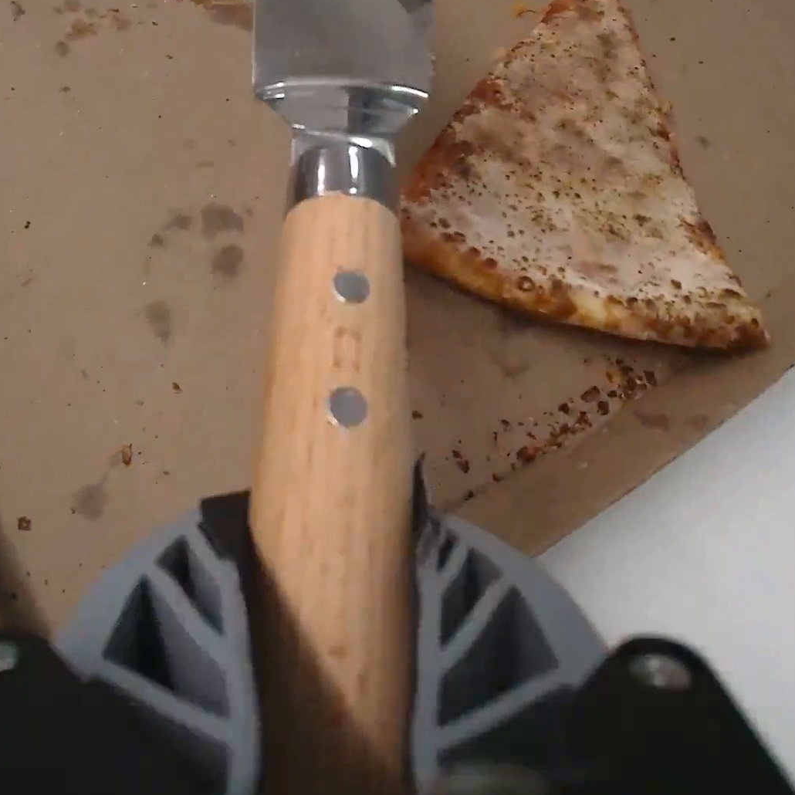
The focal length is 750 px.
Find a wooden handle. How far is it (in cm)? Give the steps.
Position in the image: (333, 475)
Opposite edges: (255, 544), (410, 542)
Span in the image = √((410 - 255)² + (544 - 542)²) = 155 px
Actual span ≈ 2.1 cm
Distance = focal length × actual span / span in the image = 750 × 2.1 / 155 = 10.2 cm
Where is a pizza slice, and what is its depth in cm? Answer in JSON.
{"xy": [546, 198], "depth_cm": 26.6}
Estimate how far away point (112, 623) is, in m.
0.08
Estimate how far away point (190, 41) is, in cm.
30.8
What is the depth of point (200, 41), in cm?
30.9
